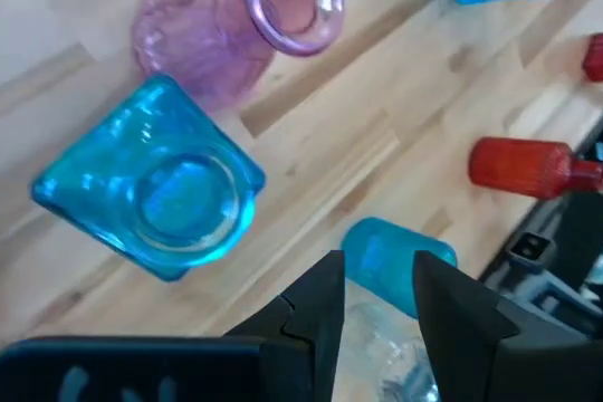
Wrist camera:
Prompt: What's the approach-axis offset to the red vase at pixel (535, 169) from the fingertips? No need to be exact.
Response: It's 24 centimeters.

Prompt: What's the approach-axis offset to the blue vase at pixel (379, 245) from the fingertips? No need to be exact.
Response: It's 17 centimeters.

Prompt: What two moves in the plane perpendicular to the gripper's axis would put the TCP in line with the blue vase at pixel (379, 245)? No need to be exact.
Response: Go 1 centimeter to the right and 8 centimeters down.

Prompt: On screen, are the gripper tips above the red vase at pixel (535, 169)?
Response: No.

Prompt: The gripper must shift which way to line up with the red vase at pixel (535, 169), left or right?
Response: Right, that's it.

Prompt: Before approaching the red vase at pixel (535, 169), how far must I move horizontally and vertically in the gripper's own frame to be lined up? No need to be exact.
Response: In the gripper frame, pointing the fingers straight at the red vase at pixel (535, 169) calls for a shift of 17 centimeters right and 3 centimeters down.

